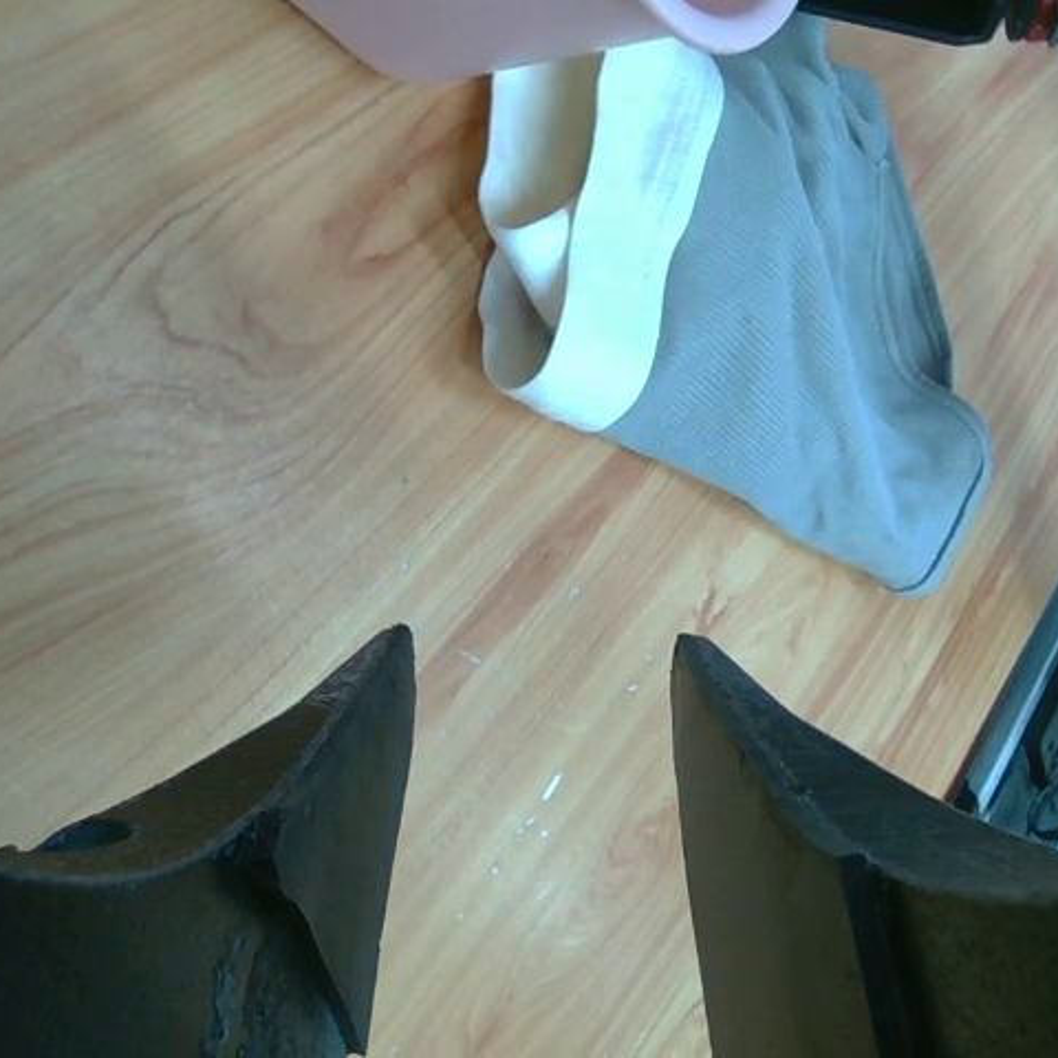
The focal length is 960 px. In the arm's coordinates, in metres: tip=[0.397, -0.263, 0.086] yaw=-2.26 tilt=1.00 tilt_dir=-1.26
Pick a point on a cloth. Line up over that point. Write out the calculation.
Cloth: at (710, 307)
Going straight down, the gripper lands at: (315, 587)
Gap right in the image ≈ 0.103 m
Gap up in the image ≈ 0.068 m
Image right, in the arm's axes = (cos(yaw), sin(yaw)) = (cos(-2.26), sin(-2.26)) = (-0.636, -0.772)
Image up, in the arm's axes = (-sin(yaw), cos(yaw)) = (0.772, -0.636)
Move = gap right × image right + gap up × image up = 0.103 × (-0.636, -0.772) + 0.068 × (0.772, -0.636) = (-0.013, -0.123) m
Goal = tip + move = (0.397, -0.263) + (-0.013, -0.123) = (0.384, -0.386) m
Distance to move = √((-0.013)² + (-0.123)²) = 0.124 m
Lined up to begin with (within 0.02 m)? 0.124 ≥ 0.02, so no
